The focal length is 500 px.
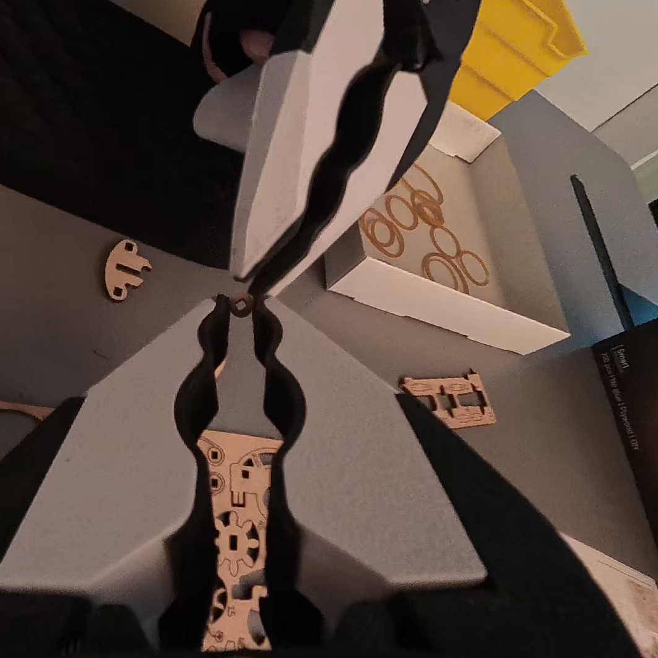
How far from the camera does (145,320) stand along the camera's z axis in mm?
195

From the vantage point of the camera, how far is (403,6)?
0.582 feet

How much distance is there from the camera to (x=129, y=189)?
197 mm

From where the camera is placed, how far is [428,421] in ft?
0.31

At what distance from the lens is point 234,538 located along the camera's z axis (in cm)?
17.8

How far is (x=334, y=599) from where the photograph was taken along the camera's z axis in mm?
70
